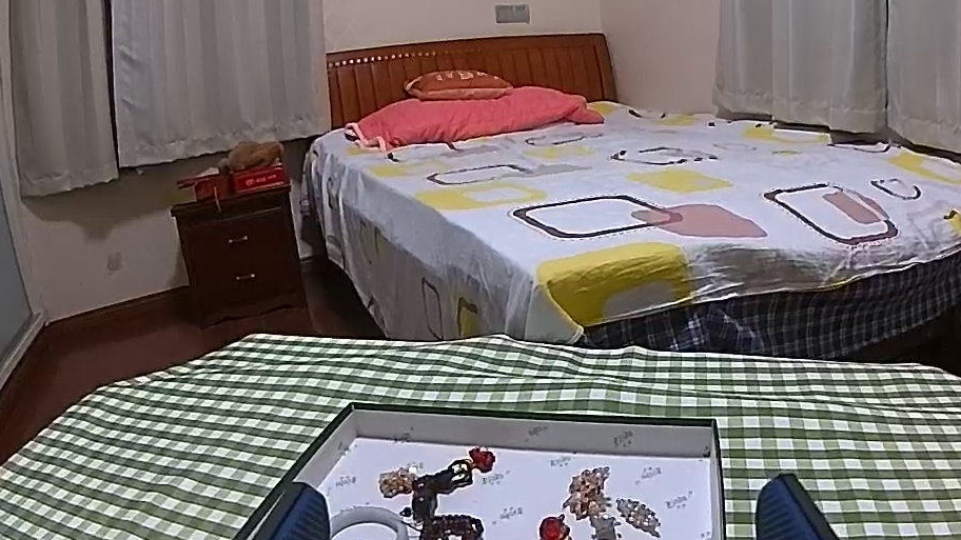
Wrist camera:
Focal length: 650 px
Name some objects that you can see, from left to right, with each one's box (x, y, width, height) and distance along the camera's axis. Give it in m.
wooden nightstand: [172, 187, 134, 138], 2.203 m
red pillow: [348, 86, 256, 61], 2.269 m
red pillow: [405, 69, 108, 31], 2.387 m

